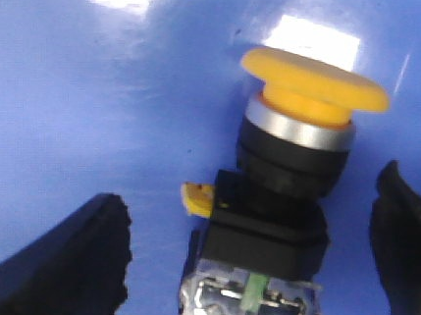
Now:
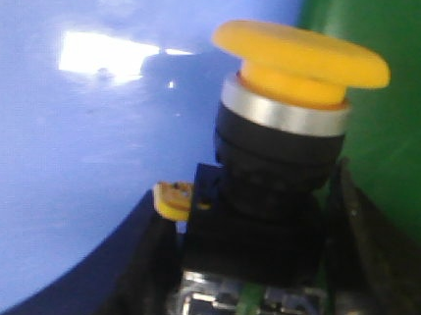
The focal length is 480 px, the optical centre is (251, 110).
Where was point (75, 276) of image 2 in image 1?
on the gripper
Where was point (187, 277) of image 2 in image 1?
moved
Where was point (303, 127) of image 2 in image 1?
moved
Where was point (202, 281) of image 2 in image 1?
moved
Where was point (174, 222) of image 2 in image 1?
on the gripper
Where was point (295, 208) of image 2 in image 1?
on the gripper
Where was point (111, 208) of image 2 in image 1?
hidden
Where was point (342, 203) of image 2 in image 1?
on the gripper
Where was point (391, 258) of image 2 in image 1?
on the gripper
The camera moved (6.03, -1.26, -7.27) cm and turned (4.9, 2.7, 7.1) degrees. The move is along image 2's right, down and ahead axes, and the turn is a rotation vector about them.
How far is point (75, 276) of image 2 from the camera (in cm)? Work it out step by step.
Match in image 1: it moves with the camera, so can't triangulate
Depth ≈ 8.2 cm
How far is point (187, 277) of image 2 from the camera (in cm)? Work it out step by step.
Match in image 1: it moved, so can't triangulate
Depth ≈ 10.7 cm
